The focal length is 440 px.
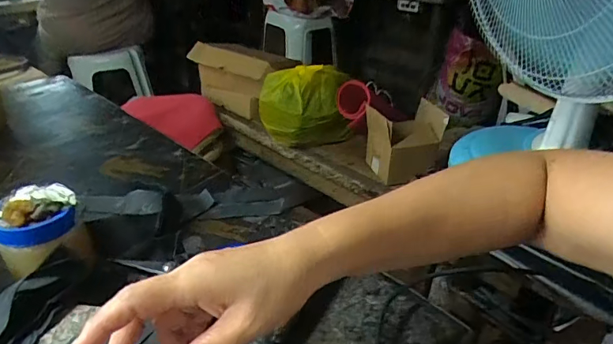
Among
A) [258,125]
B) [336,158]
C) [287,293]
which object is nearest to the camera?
[287,293]

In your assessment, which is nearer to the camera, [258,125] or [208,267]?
[208,267]

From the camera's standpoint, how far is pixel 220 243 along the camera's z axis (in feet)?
1.732

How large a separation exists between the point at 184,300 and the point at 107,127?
2.032ft

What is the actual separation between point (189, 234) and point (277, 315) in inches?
11.37

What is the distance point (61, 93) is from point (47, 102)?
5.0 cm

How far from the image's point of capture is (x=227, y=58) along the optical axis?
53.58 inches

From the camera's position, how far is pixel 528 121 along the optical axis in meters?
0.861

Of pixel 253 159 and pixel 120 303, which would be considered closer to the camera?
pixel 120 303

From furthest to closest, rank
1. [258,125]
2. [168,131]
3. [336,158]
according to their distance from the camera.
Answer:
[168,131] > [258,125] > [336,158]

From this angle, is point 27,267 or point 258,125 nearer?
point 27,267

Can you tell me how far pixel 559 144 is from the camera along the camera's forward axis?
28.86 inches

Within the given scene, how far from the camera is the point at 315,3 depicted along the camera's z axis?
2.191 metres

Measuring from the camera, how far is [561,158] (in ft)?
1.124

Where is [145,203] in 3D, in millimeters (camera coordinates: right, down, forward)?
(-198, 40, 549)

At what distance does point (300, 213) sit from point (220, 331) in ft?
3.605

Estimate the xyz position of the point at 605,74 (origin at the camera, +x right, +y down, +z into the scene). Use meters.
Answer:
(0.349, -0.114, 0.519)

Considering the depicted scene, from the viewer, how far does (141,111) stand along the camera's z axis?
152.7cm

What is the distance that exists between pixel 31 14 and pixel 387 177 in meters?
1.769

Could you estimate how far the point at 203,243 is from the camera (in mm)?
524

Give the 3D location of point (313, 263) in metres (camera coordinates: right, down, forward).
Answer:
(0.004, 0.057, 0.280)

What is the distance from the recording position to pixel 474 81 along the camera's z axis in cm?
188.1

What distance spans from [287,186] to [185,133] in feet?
1.524
